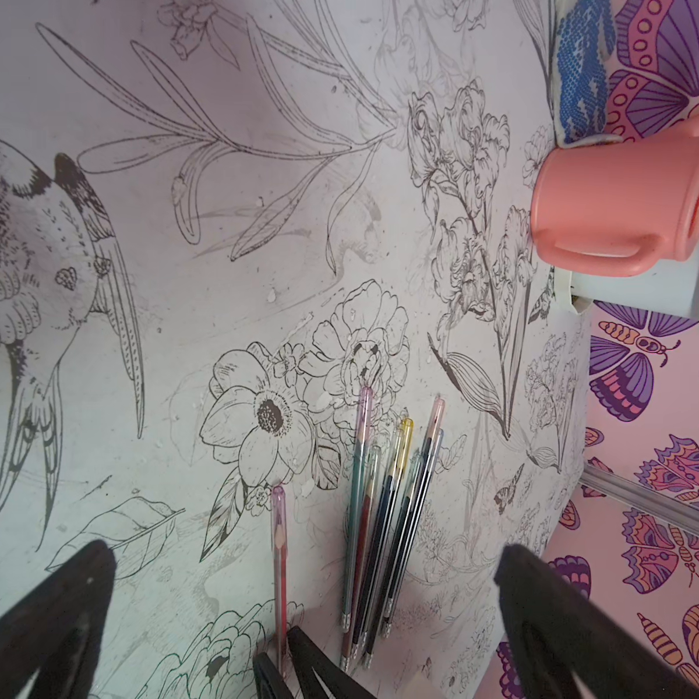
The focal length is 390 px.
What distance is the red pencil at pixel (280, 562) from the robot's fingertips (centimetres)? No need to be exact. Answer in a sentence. The distance from the fingertips to the red pencil at pixel (280, 562) is 19 centimeters.
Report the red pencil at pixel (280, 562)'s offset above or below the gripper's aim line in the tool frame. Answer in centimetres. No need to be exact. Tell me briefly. It's 15 centimeters down in the gripper's frame.
